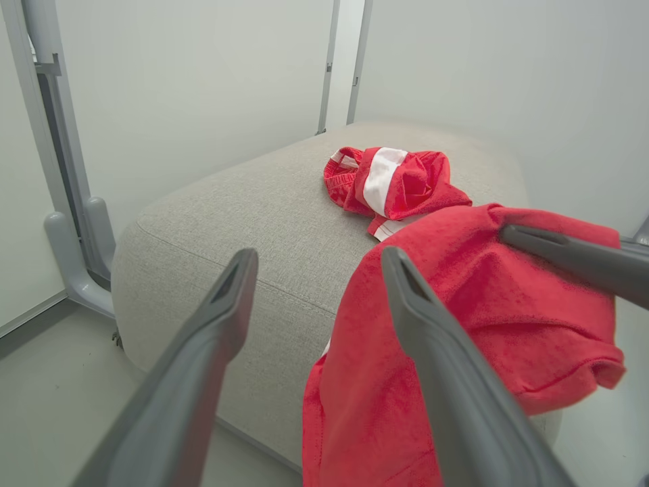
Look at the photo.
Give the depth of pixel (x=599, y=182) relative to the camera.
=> ~1148 mm
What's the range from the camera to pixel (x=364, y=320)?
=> ~199 mm
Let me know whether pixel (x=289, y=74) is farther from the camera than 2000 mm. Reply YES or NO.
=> NO
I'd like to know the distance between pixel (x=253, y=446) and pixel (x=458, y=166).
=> ~639 mm
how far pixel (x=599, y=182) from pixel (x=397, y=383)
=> ~1393 mm
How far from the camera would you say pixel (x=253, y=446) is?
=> ~526 mm
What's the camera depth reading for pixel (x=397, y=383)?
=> ~182 mm
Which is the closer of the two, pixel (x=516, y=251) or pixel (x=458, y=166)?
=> Pixel (x=516, y=251)
